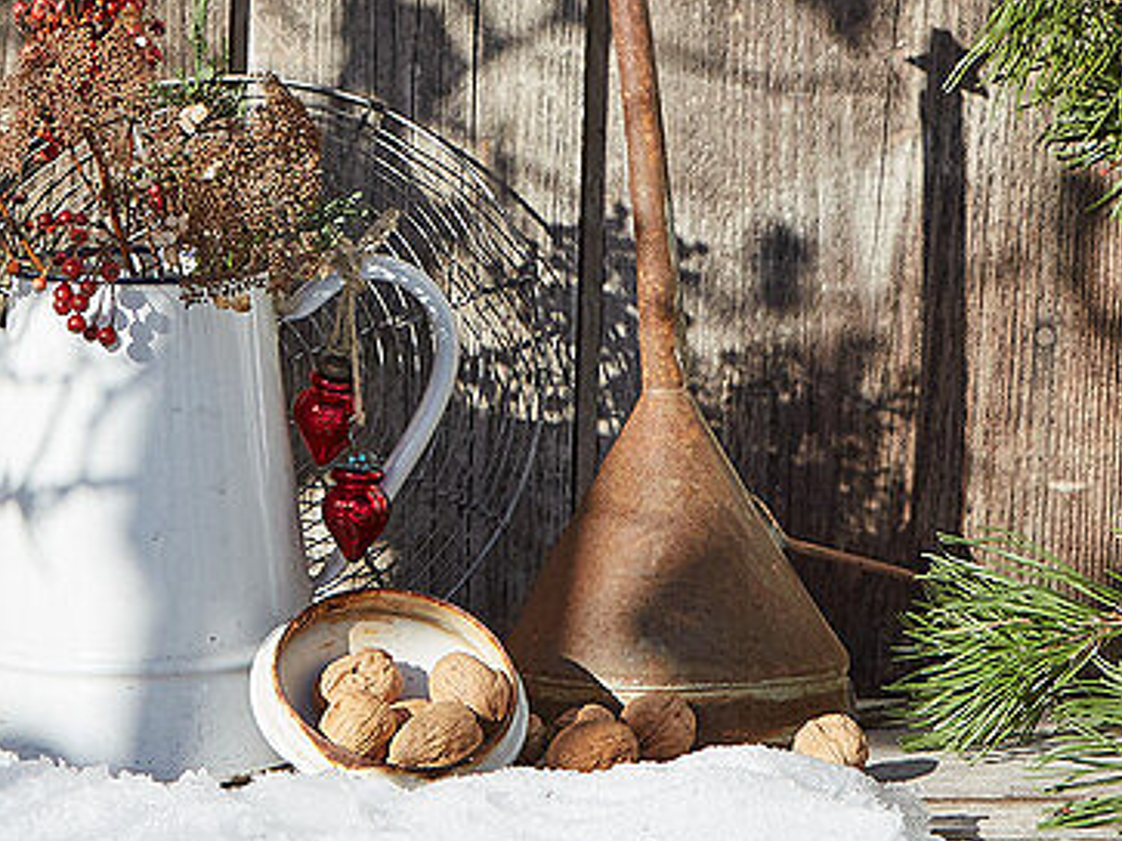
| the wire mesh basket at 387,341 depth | 1.92 m |
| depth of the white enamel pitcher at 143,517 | 1.72 m |
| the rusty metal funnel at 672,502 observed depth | 1.76 m |
